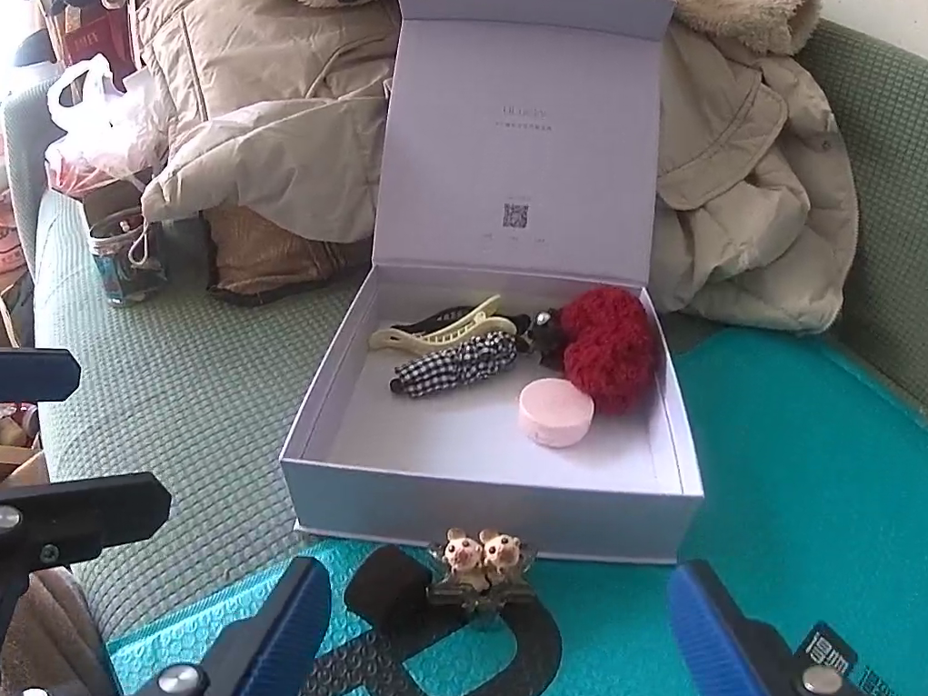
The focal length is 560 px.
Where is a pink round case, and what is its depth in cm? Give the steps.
Pixel: (555, 412)
Edge pixels: (518, 413), (593, 413)
Size in the image = 593 - 518 = 75 px
Physical size: about 5.0 cm
Depth = focal length * physical size / size in the image = 560 * 5.0 / 75 = 37.3 cm
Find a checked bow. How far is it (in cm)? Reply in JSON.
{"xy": [457, 367], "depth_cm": 39.8}
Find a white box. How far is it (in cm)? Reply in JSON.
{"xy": [492, 512], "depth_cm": 28.8}
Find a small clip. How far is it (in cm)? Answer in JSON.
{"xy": [482, 566], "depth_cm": 27.0}
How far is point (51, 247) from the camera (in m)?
0.583
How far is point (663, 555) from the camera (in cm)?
30.7
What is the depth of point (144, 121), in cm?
43.8
